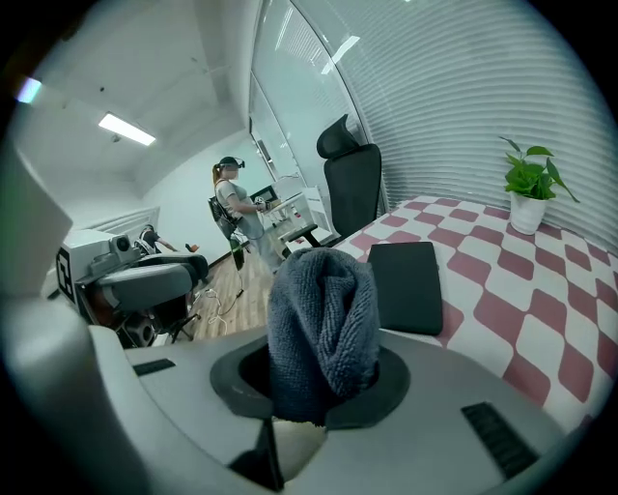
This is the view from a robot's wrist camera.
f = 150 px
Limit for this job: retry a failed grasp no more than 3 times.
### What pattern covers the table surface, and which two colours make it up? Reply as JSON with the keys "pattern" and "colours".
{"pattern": "checkered", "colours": ["dusky red", "white"]}

### What is the distance between the camera and the person at (234,208)? (in cm) Roughly is fine. Tell me briefly.
About 119cm from the camera.

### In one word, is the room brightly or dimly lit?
Brightly

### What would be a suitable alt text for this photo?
A gripper holds a dark towel beside a table in an office, with a person standing in the background.

### So how far away from us is the cloth at (323,319) in this picture? (in cm) Roughly is fine. Tell me briefly.
About 6cm.

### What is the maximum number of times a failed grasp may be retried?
A failed grasp may be retried at most 3 times.

